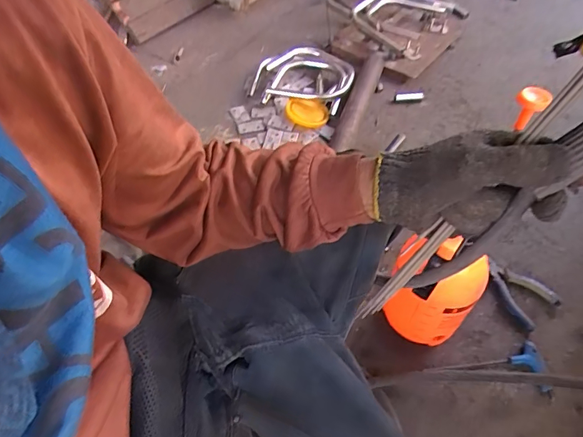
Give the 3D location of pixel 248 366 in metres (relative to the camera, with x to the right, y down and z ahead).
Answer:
(-0.044, 0.151, 0.433)

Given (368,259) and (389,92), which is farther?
(389,92)

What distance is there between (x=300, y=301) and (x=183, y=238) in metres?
0.13

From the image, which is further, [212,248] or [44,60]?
[212,248]

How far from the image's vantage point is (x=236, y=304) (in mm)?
438

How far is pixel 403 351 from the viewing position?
0.74 m

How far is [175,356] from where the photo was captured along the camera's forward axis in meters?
0.39

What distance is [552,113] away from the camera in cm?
32.1

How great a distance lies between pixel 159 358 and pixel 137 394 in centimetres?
3.3

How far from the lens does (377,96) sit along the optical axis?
1224mm

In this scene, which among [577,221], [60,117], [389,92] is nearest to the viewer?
[60,117]

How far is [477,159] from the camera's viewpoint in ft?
0.98

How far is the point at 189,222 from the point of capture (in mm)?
375

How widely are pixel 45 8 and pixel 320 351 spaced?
36.0 cm

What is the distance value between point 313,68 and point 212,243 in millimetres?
909

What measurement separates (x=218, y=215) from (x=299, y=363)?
6.77 inches

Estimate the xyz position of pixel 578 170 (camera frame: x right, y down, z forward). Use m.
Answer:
(0.200, -0.034, 0.295)

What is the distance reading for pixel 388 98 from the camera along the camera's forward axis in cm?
118.4

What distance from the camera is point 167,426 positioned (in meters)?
0.37

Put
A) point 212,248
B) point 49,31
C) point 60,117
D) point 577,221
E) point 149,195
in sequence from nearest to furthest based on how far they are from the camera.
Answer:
point 49,31 < point 60,117 < point 149,195 < point 212,248 < point 577,221

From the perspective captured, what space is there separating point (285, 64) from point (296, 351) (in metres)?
0.92

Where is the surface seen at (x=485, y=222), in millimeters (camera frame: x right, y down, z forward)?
(150, 3, 327)
